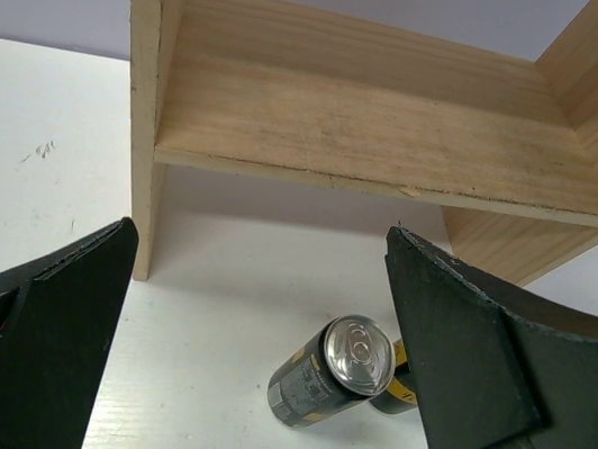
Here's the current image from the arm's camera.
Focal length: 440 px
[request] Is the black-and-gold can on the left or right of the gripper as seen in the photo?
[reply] right
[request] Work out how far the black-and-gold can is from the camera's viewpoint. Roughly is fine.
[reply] about 29 cm
